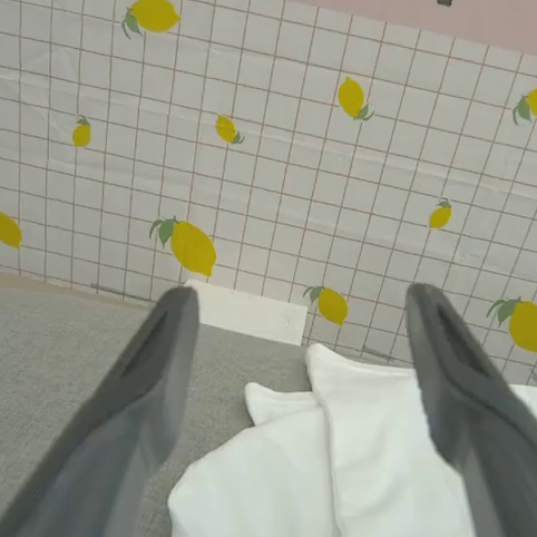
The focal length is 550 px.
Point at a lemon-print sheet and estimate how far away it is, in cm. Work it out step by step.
Location: (284, 148)
Edge pixels: (220, 284), (279, 0)
Span in pixels = sqrt((279 - 220)^2 + (284 - 0)^2) = 290 px
Real span ≈ 47.1 cm
Depth = focal length * real span / span in pixels = 550 * 47.1 / 290 = 89.3 cm
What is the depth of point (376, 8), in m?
0.782
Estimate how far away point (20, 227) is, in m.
0.992
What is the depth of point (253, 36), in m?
0.816
